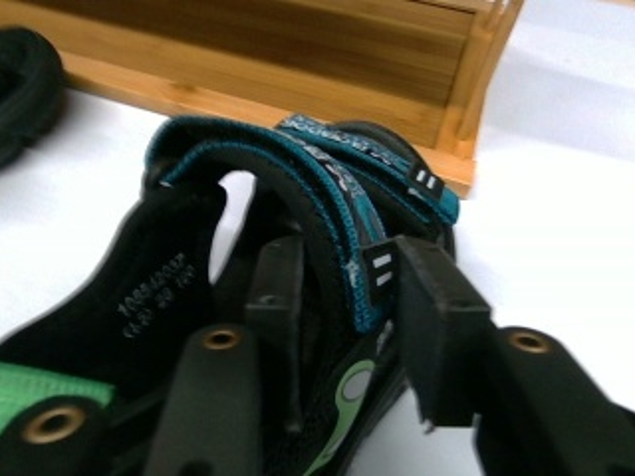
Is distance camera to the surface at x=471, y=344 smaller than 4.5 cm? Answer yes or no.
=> no
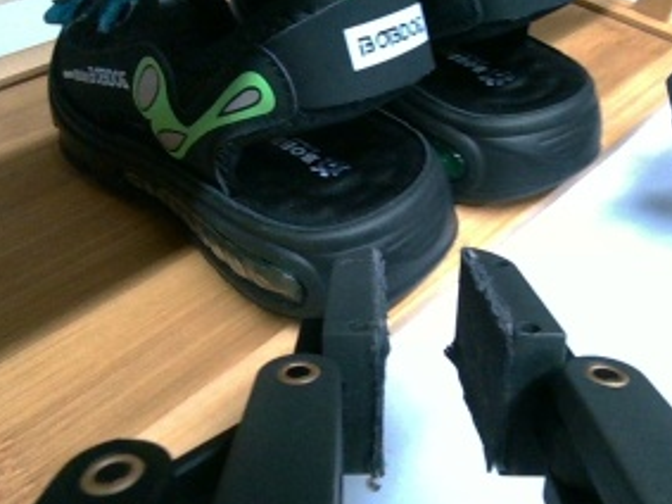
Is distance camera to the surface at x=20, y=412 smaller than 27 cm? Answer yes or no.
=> yes
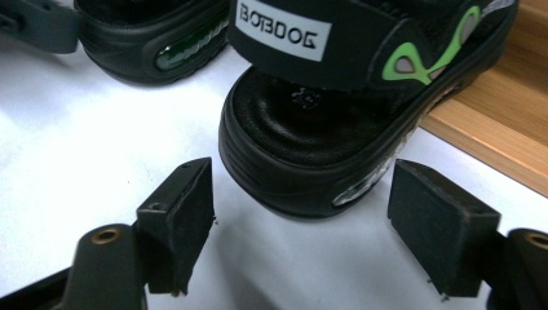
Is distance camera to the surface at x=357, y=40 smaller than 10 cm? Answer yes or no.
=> yes
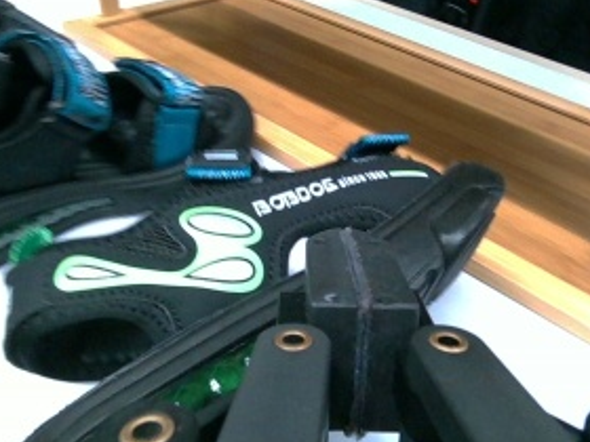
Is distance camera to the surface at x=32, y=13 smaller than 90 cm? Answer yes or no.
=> yes
